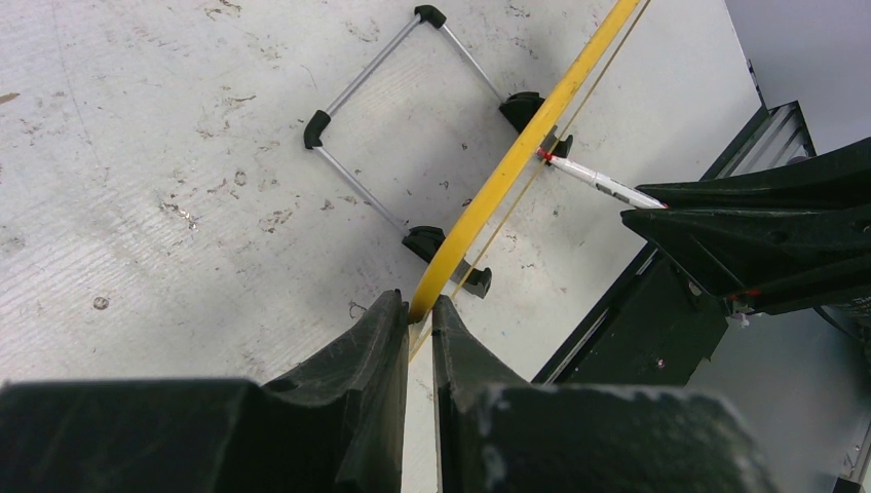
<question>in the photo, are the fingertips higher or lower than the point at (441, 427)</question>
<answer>Higher.</answer>
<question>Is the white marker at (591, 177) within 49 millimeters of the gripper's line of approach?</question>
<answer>no</answer>
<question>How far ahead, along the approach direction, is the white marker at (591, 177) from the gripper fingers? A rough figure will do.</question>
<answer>Approximately 135 millimeters.</answer>
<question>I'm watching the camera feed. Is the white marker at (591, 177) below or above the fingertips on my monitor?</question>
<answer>Above.</answer>
